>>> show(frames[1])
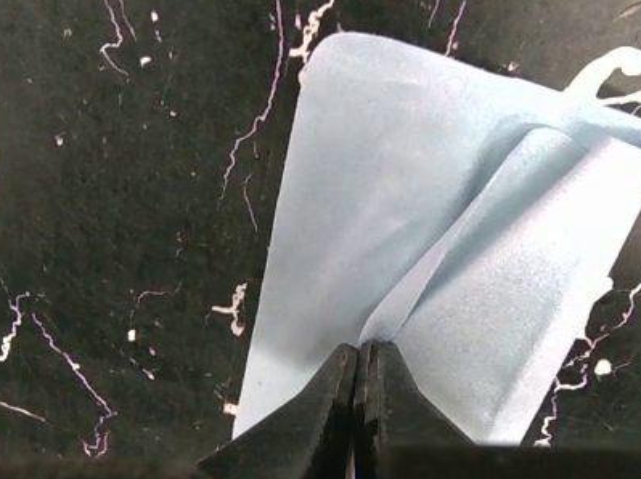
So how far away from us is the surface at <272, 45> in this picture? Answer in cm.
From the viewpoint of this photo, the surface at <272, 45> is 12.8 centimeters away.
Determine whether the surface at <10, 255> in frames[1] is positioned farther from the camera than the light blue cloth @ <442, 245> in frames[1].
yes
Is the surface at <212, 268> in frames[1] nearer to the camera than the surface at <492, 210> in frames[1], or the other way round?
From the camera's viewpoint, the closer of the surface at <492, 210> in frames[1] and the surface at <212, 268> in frames[1] is the surface at <492, 210> in frames[1].
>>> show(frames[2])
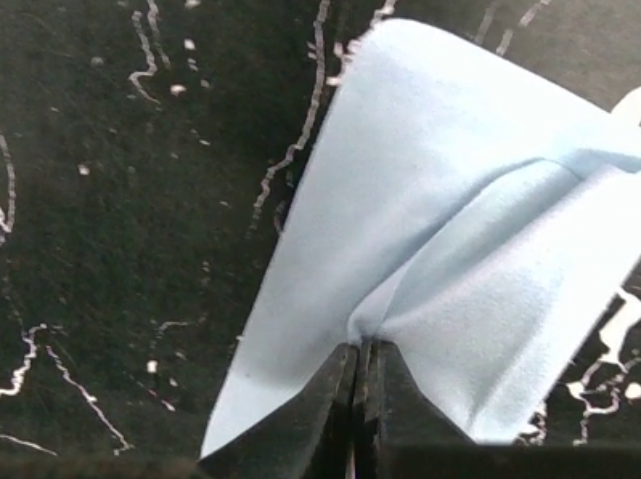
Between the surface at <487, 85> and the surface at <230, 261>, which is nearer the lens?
Out of the surface at <230, 261> and the surface at <487, 85>, closest to the camera is the surface at <487, 85>.
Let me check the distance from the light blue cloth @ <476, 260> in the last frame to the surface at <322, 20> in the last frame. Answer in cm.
The distance of the light blue cloth @ <476, 260> in the last frame from the surface at <322, 20> in the last frame is about 5.7 centimeters.
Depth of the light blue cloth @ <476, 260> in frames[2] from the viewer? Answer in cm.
From the lens, the light blue cloth @ <476, 260> in frames[2] is about 13.4 centimeters away.
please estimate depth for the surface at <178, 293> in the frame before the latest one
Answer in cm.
The camera sees the surface at <178, 293> in the frame before the latest one at a depth of 16.1 centimeters.
